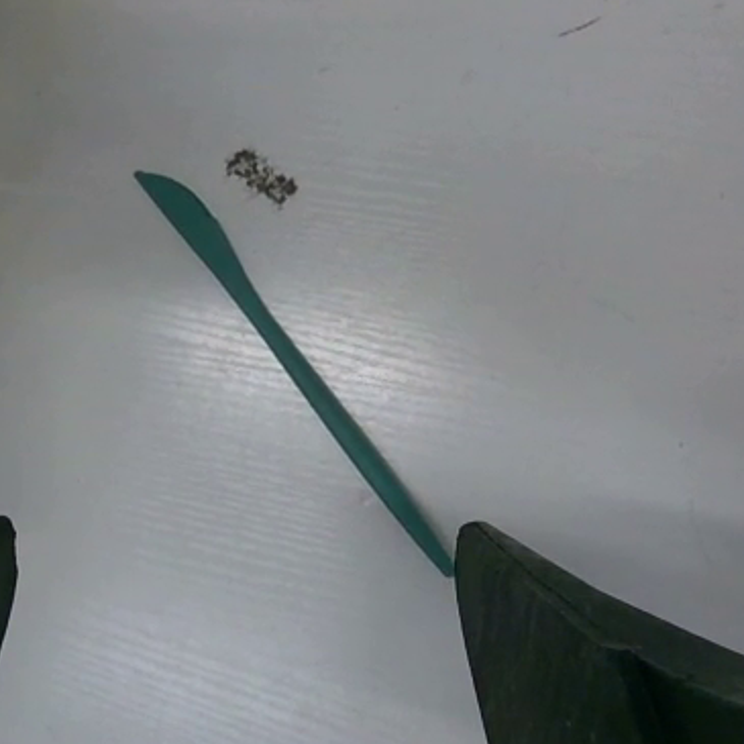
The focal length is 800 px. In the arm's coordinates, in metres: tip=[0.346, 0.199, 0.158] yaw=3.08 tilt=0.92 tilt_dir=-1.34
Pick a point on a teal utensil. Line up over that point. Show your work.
Teal utensil: at (188, 215)
Spot straight below the gripper: (386, 488)
Gap right in the image ≈ -0.074 m
Gap up in the image ≈ 0.101 m
Image right, in the arm's axes = (cos(yaw), sin(yaw)) = (cos(3.08), sin(3.08)) = (-0.998, 0.062)
Image up, in the arm's axes = (-sin(yaw), cos(yaw)) = (-0.062, -0.998)
Move = gap right × image right + gap up × image up = -0.074 × (-0.998, 0.062) + 0.101 × (-0.062, -0.998) = (0.068, -0.105) m
Goal = tip + move = (0.346, 0.199) + (0.068, -0.105) = (0.414, 0.094) m
Distance to move = √(0.068² + (-0.105)²) = 0.125 m
Already lined up (within 0.02 m)? 0.125 ≥ 0.02, so no
